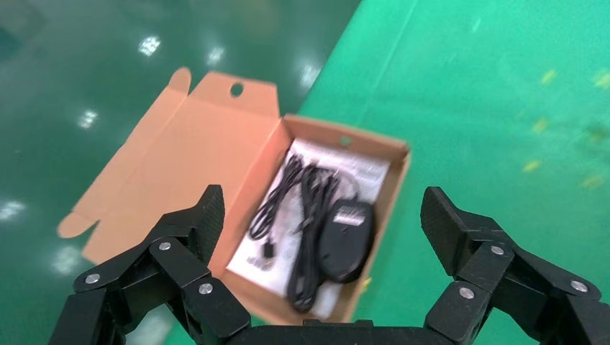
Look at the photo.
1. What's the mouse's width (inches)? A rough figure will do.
I'd say 2 in.
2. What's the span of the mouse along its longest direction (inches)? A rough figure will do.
Somewhere around 4 in.
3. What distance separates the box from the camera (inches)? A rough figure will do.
Estimated at 16 in.
